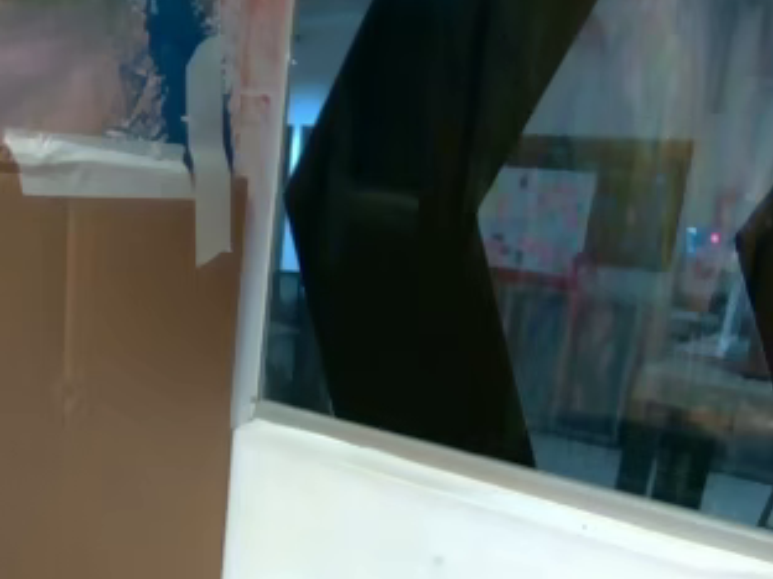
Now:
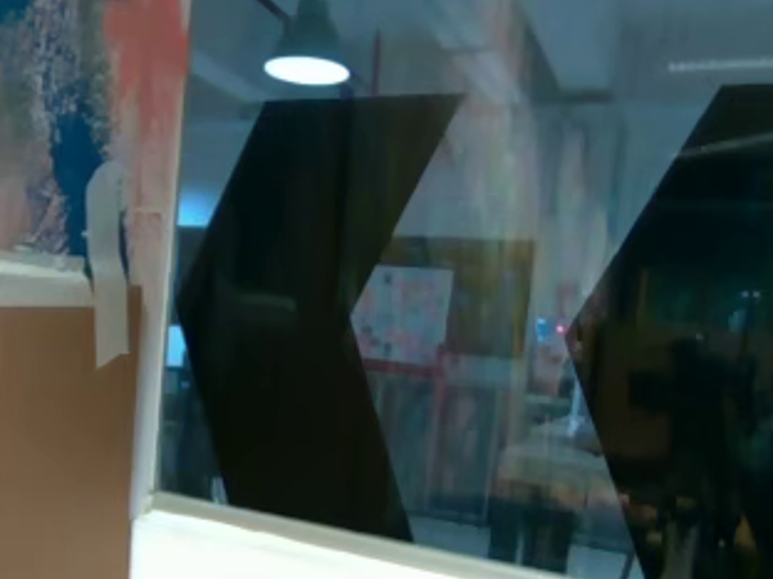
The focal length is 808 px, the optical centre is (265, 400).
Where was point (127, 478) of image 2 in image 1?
[229, 385]
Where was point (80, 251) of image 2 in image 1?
[179, 138]
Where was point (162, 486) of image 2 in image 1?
[266, 394]
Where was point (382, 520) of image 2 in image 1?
[501, 442]
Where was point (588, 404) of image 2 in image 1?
[754, 319]
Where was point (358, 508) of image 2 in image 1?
[475, 427]
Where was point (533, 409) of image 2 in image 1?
[678, 326]
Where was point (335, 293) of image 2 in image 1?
[463, 190]
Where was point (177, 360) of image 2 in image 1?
[290, 261]
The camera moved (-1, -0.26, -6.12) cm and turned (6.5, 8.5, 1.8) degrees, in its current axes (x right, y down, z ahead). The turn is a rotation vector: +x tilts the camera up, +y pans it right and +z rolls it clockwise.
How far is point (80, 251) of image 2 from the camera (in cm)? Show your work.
Match in image 1: (179, 138)
Lens distortion: small
Without the rotation = (179, 138) rotated by (-6.5, -8.5, -1.8) degrees = (52, 235)
Disparity in x = 52 - 80 = -28 px
Pixels from centre = 52 - 265 = -213 px
Depth = (focal length * move right - pixels from centre * move ahead) / disparity = (808 * (-1) - (-213) * (-6.12)) / (-28) = (-808 - 1303.56) / (-28) = -2111.56 / (-28) = 75.4 cm
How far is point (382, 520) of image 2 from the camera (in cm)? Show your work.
Match in image 1: (501, 442)
Lens distortion: small
Without the rotation = (501, 442) rotated by (-6.5, -8.5, -1.8) degrees = (380, 527)
Disparity in y = 527 - 520 = 7 px, too small to triangulate
Depth ~ 79.2 cm
